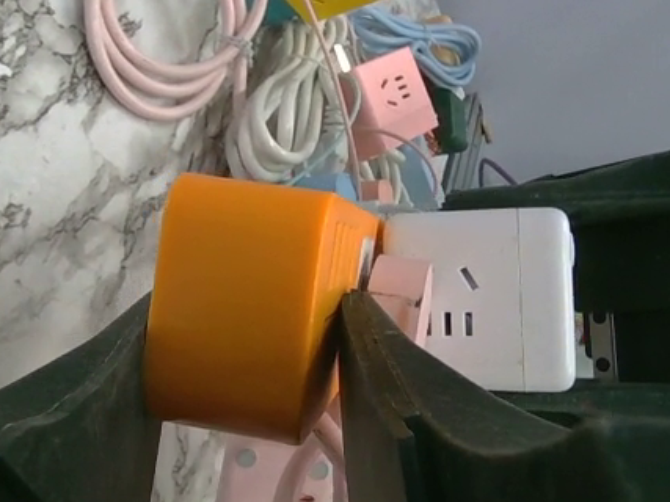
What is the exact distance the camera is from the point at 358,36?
521 millimetres

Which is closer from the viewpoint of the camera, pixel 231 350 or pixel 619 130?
pixel 231 350

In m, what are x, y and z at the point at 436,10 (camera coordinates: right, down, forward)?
(0.133, -0.317, 0.810)

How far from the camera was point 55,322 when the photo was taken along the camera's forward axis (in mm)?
248

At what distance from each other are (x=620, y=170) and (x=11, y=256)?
0.759 feet

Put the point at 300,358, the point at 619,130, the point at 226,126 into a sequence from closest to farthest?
1. the point at 300,358
2. the point at 226,126
3. the point at 619,130

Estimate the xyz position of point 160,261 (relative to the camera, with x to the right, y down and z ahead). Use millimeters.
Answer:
(-33, 2, 114)

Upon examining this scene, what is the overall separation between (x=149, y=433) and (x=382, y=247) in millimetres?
111

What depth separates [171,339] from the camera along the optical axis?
11.2 cm

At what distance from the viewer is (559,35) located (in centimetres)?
83.9

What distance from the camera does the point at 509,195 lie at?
224 mm

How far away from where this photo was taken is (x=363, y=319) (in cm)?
12.2

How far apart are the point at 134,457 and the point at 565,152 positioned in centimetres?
97.6

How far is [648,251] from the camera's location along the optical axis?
9.88 inches

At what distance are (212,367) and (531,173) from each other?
97.1 centimetres

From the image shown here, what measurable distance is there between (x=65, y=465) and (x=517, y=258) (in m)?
0.15

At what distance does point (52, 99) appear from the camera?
0.831 feet

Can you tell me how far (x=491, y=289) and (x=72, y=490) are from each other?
0.481ft

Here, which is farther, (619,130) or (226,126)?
(619,130)

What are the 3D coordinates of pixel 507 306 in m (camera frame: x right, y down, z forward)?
(0.052, 0.017, 0.190)

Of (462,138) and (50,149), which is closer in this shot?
(50,149)

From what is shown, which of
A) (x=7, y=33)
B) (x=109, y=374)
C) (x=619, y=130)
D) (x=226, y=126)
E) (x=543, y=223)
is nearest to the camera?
(x=109, y=374)

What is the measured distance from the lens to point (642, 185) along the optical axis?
225 mm
